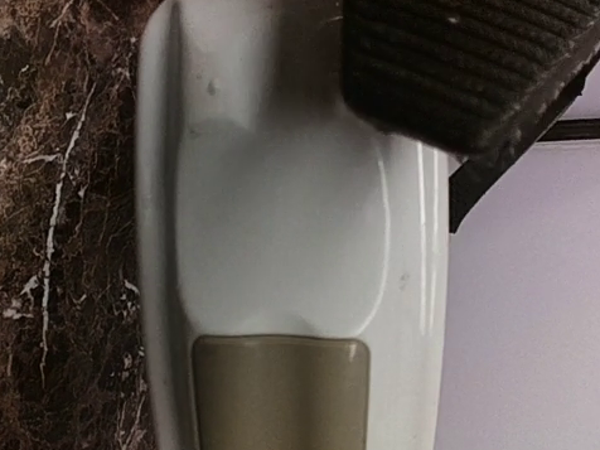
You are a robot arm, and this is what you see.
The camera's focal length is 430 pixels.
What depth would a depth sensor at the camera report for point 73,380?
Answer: 328 millimetres
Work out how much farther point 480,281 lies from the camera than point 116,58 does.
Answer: 296 millimetres
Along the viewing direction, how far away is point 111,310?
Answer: 376 millimetres
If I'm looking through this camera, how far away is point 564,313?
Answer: 601 millimetres
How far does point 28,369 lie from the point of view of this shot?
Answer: 289 millimetres
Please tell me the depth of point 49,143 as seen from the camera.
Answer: 323 millimetres
